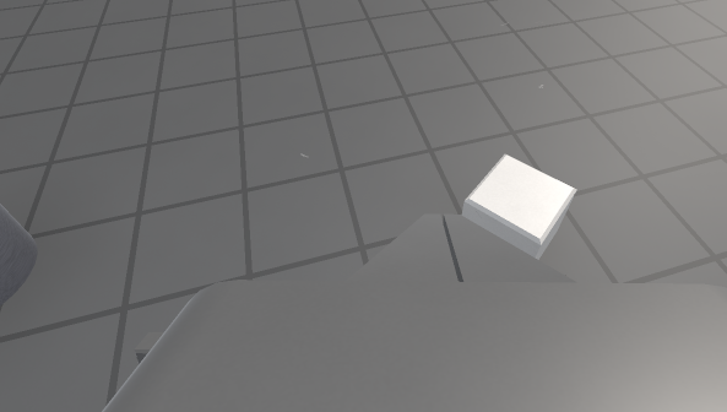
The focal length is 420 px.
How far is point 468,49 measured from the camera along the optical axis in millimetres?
265

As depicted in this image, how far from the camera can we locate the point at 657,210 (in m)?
0.179

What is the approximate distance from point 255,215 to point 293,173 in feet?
0.092

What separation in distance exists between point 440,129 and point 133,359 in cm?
16.6

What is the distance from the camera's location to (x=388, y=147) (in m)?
0.215

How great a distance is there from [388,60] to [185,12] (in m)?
0.164

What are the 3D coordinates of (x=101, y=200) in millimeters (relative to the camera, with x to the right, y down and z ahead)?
(-121, -3, 209)

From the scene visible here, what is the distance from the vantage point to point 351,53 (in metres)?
0.270

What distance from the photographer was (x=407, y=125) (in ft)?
0.737

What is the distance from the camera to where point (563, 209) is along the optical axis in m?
0.148

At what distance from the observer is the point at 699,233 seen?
6.68 inches

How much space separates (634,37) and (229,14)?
28.9 centimetres

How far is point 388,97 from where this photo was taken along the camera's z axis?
0.788 ft

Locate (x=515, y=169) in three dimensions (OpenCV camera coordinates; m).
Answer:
(0.060, -0.014, 0.159)
